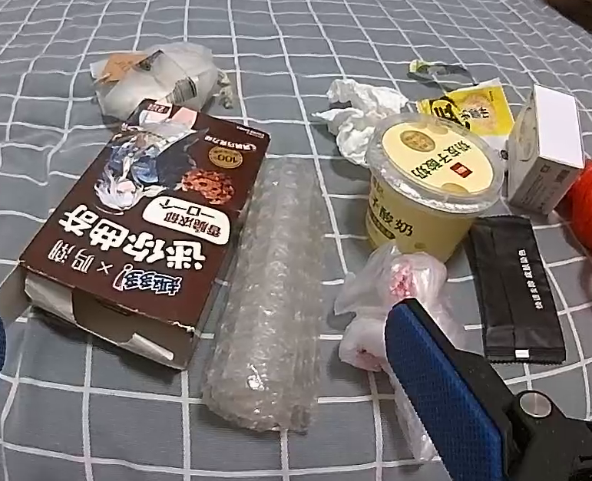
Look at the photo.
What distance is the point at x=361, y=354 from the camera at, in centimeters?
22.9 cm.

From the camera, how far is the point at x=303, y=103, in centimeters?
38.8 cm.

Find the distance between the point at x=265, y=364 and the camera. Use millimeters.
214 mm.

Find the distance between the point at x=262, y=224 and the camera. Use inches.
10.3 in.

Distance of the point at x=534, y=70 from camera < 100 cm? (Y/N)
Y.

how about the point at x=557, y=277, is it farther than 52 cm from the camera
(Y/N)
N.

